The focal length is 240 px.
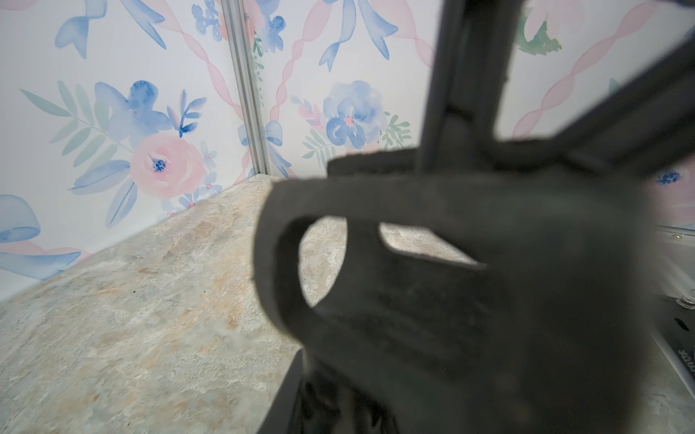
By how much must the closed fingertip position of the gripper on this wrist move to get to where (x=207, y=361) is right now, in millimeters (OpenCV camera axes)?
(-132, 78, 141)

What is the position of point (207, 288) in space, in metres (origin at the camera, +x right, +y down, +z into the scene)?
(-0.176, 0.083, 0.316)

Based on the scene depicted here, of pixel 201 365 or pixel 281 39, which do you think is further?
pixel 281 39

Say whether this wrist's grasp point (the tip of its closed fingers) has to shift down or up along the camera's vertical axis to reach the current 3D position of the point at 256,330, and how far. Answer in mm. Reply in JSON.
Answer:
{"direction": "down", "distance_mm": 62}

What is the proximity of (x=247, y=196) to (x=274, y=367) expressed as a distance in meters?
0.39

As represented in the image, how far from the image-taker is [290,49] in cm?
53.4

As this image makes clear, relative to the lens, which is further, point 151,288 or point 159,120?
point 159,120

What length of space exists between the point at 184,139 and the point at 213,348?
433mm

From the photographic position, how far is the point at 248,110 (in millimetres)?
618

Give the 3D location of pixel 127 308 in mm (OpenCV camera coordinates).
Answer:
(-259, 100, 293)

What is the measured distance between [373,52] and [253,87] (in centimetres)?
31.1

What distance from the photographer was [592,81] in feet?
1.20

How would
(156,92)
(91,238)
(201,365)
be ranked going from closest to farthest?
(201,365) < (91,238) < (156,92)

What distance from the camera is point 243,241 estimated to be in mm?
399

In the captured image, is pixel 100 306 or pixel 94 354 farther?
pixel 100 306

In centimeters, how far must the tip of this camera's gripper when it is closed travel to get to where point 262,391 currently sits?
16.5

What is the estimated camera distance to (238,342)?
0.25 meters

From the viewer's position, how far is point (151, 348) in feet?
0.82

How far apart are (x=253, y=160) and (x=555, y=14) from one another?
65.4cm

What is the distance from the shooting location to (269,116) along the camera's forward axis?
2.060ft

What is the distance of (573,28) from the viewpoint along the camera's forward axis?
13.72 inches

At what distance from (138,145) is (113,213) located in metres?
0.12

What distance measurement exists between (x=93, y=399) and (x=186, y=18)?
58.0 centimetres

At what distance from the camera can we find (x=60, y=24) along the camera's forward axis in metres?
0.33

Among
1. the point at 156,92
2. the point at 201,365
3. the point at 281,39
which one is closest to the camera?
the point at 201,365

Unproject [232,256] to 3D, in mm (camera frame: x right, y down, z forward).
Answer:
(-167, 51, 369)

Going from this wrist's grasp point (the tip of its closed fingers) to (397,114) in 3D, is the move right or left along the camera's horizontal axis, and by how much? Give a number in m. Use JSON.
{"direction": "right", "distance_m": 0.112}
